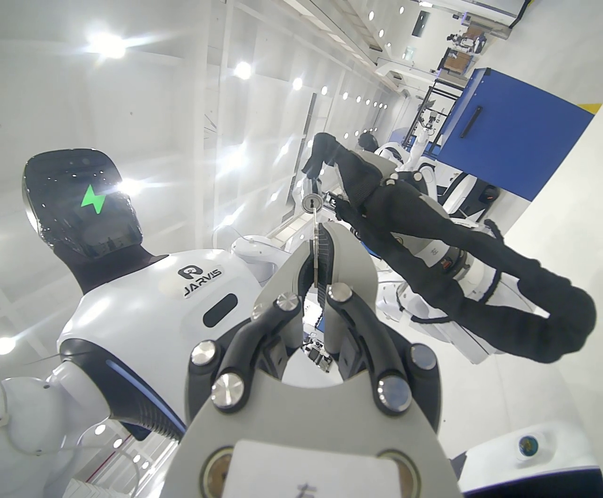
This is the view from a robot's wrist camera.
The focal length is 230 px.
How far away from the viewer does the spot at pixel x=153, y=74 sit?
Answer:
I'd estimate 258.0 centimetres.
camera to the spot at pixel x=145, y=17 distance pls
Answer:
It's roughly 227.9 centimetres from the lens.
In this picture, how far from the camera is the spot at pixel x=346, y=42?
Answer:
I'd say 476.7 centimetres.
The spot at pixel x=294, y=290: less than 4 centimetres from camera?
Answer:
no
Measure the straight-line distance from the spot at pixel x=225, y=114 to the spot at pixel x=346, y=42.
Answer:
Around 331.4 centimetres.
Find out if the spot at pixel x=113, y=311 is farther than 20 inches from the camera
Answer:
no
